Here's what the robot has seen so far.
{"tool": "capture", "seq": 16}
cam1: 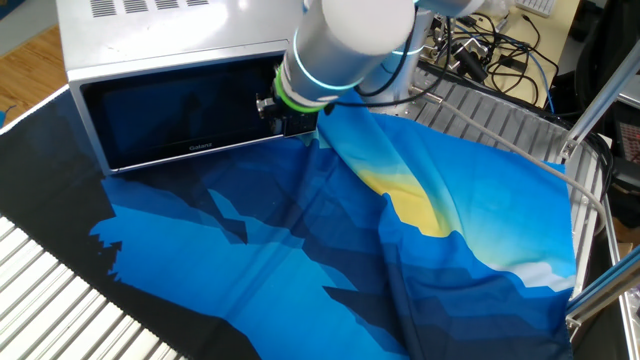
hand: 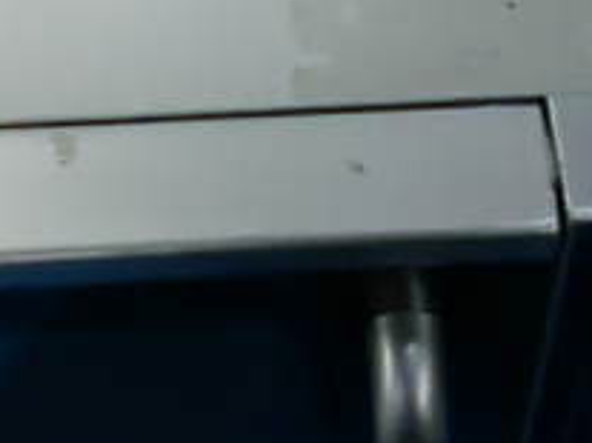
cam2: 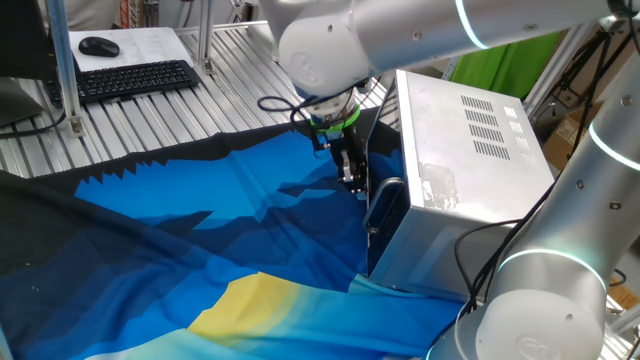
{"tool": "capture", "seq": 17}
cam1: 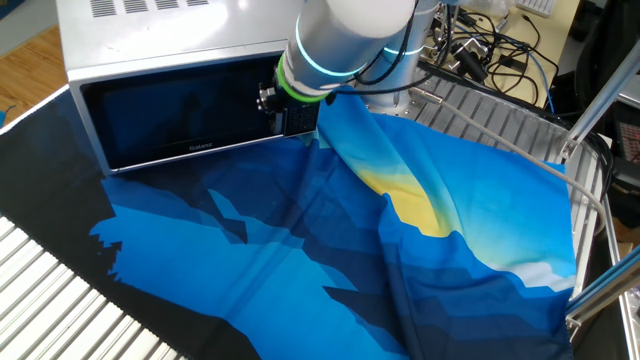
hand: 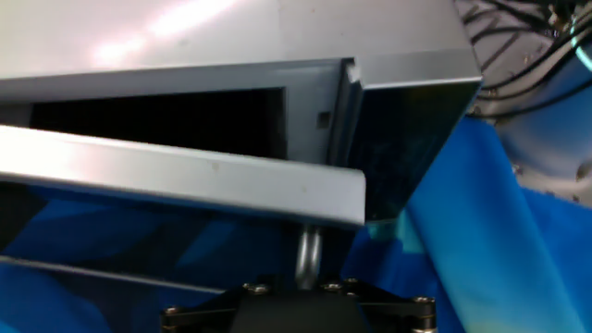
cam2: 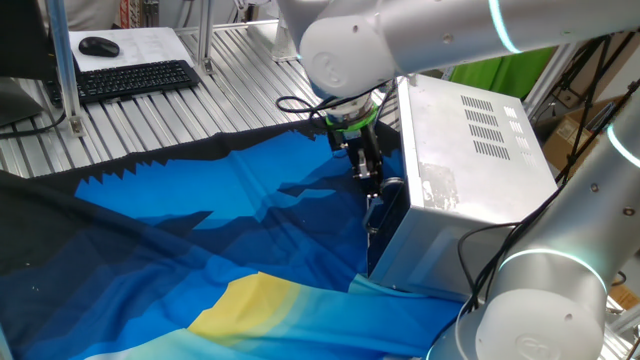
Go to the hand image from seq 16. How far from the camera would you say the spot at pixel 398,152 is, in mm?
The camera depth at the spot at pixel 398,152 is 204 mm.
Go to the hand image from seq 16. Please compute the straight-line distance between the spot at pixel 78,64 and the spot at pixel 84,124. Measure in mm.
The estimated distance from the spot at pixel 84,124 to the spot at pixel 78,64 is 11 mm.
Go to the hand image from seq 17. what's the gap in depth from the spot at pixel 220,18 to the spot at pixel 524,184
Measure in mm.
Depth-wise, the spot at pixel 524,184 exceeds the spot at pixel 220,18 by 240 mm.
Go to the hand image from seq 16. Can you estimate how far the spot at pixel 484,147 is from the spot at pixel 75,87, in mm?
Measured in 3D, the distance from the spot at pixel 75,87 to the spot at pixel 484,147 is 67 mm.
